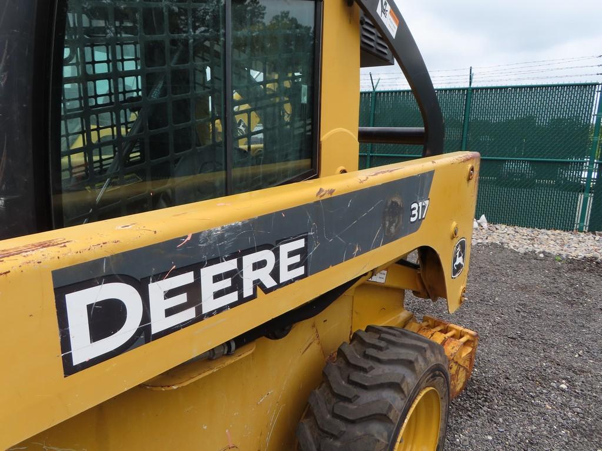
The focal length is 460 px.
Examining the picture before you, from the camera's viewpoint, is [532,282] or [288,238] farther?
[532,282]

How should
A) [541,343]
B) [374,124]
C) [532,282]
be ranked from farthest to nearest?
[374,124], [532,282], [541,343]

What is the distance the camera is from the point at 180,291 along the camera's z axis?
3.16 ft

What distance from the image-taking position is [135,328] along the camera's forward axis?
882 millimetres

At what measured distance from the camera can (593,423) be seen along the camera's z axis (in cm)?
285

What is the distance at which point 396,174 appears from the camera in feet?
5.51

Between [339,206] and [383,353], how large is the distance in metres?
0.72

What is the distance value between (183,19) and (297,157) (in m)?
0.64

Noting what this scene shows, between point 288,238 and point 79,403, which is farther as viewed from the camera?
point 288,238

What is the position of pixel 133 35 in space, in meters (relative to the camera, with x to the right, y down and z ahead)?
(-0.41, -0.46, 1.11)

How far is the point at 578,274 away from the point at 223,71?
603 centimetres

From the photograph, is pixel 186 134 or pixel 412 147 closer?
pixel 186 134

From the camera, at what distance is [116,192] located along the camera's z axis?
118 centimetres

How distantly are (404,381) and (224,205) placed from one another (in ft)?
3.33

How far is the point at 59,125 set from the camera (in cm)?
107

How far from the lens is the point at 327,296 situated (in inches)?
65.4

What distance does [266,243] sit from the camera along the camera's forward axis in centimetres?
116

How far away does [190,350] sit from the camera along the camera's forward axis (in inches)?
39.7

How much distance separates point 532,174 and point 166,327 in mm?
8378

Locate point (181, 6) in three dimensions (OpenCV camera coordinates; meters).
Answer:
(-0.31, -0.57, 1.19)

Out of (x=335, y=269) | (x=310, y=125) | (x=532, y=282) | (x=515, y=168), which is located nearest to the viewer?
(x=335, y=269)

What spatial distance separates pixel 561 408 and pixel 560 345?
3.50ft

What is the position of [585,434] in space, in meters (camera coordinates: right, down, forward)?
(1.71, 1.26, 2.75)
